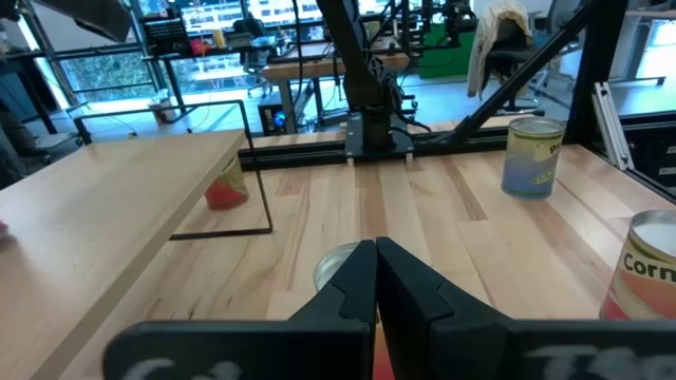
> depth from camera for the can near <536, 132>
about 43.4 centimetres
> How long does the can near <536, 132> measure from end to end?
about 11.1 centimetres
